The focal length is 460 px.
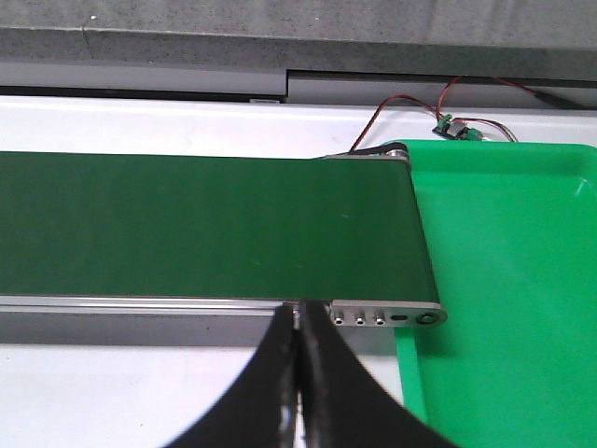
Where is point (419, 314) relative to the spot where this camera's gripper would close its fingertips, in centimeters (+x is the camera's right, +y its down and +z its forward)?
(8.2, 3.7, 19.9)

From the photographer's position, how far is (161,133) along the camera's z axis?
53.8cm

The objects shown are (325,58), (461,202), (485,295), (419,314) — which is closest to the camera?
(419,314)

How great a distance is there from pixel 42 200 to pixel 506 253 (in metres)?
0.405

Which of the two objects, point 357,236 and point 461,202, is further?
point 461,202

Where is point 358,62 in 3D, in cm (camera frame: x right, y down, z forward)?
(7.2, -17.2, 52.5)

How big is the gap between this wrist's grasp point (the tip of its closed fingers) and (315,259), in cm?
22.3

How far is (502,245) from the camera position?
434 millimetres

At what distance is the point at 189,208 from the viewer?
0.370 metres

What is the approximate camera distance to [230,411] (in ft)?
0.227

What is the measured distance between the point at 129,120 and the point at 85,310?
296 mm

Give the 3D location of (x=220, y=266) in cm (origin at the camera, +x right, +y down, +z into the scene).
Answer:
(-5.4, 3.9, 33.4)

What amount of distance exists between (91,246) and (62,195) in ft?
0.210

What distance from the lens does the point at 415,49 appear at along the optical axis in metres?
0.512

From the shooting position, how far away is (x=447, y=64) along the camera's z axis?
1.723 feet

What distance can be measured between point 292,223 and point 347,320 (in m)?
0.088

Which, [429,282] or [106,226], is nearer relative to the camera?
[429,282]

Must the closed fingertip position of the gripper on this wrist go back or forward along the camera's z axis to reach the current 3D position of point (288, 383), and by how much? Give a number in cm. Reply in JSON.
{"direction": "back", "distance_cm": 3.8}

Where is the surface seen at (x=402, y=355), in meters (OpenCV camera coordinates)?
(0.077, 0.102, 0.330)

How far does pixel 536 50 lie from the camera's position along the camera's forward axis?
510mm

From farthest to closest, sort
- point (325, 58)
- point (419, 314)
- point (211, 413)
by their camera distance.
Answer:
point (325, 58)
point (419, 314)
point (211, 413)

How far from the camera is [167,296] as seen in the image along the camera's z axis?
31.7cm

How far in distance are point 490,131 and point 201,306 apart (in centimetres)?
41.1

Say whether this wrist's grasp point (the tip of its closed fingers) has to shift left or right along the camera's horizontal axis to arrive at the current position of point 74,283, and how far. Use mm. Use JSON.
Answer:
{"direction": "left", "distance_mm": 156}

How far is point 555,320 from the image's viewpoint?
38.0cm

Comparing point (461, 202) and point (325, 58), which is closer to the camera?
point (461, 202)
